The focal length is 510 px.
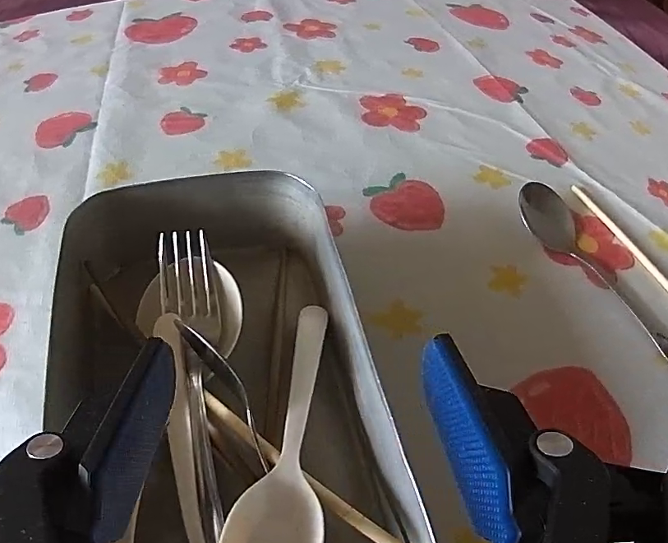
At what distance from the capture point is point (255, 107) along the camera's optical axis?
14.72 inches

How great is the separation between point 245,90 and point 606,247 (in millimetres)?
302

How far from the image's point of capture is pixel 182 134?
347 millimetres

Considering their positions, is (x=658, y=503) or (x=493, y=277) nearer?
(x=658, y=503)

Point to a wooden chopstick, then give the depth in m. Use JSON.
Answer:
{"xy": [659, 279], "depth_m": 0.287}

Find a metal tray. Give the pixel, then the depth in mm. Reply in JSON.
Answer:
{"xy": [352, 317], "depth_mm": 196}

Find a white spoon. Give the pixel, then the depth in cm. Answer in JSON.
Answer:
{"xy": [278, 531], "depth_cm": 15.0}

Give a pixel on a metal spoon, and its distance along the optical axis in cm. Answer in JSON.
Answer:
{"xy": [549, 219], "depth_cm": 29.9}

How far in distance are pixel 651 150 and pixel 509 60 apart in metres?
0.175

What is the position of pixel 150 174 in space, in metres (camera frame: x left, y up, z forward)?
(0.121, 0.062, 0.314)

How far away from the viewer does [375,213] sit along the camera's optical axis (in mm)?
308

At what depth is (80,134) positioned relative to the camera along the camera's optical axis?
0.340 m

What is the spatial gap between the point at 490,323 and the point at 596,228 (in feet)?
0.412

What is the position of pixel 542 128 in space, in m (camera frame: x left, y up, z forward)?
(-0.177, 0.115, 0.387)

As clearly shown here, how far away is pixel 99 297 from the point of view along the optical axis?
9.23 inches

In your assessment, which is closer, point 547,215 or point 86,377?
point 86,377

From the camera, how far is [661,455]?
21.1cm

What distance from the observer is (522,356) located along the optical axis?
24.8 centimetres

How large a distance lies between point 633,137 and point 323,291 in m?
0.348

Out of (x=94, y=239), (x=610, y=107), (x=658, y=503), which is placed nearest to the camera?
(x=658, y=503)

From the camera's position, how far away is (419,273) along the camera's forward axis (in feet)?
0.915
